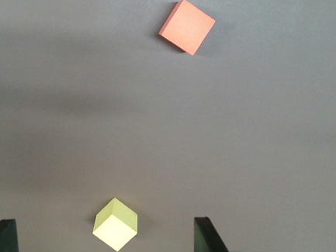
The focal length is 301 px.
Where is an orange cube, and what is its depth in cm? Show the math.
Location: (187, 26)
Endpoints: (174, 45), (198, 8)
Apparent size = sqrt((198 - 174)**2 + (45 - 8)**2) = 44 px
Actual size ~ 6.4 cm
Distance = focal length * actual size / apparent size = 301 * 6.4 / 44 = 43.8 cm
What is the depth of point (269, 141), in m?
0.568
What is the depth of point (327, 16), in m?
0.499
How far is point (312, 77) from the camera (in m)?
0.529
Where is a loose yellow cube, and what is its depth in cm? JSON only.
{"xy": [115, 224], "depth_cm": 56.4}
